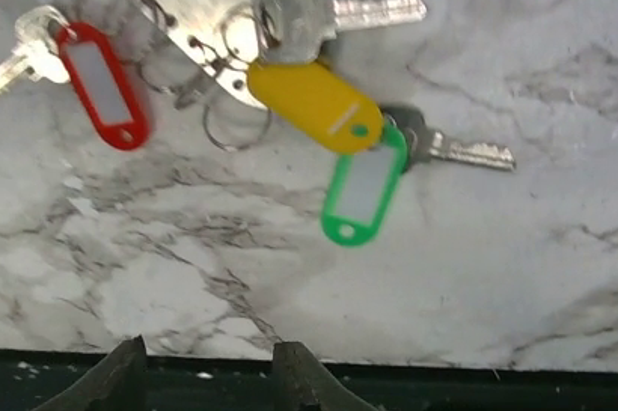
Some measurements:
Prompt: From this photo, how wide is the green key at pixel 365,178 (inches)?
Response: 0.9 in

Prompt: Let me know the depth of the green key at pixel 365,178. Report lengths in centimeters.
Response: 21.4 cm

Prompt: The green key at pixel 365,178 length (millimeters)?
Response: 50 mm

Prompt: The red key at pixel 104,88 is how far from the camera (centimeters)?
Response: 20.9 cm

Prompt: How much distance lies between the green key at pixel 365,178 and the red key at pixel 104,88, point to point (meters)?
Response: 0.098 m

